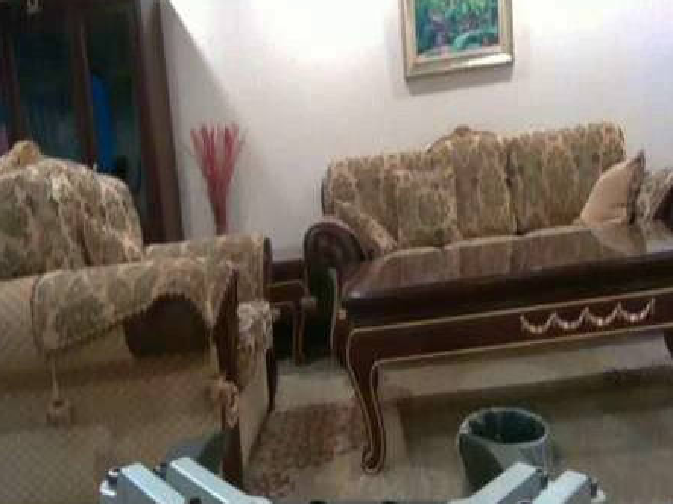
d_depth(pixel 410,182, pixel 444,404) - 1.04 m.
measured distance pixel 444,404 to the table seen at 556,293 - 0.73 m.
farther one between the table seen at 556,293 and pixel 521,37 - Pixel 521,37.
d(pixel 410,182, pixel 186,261) - 2.07 m.
pixel 186,261 depth value - 1.46 m.
distance pixel 265,333 to pixel 126,58 - 2.17 m.
camera depth of pixel 126,58 - 3.35 m.
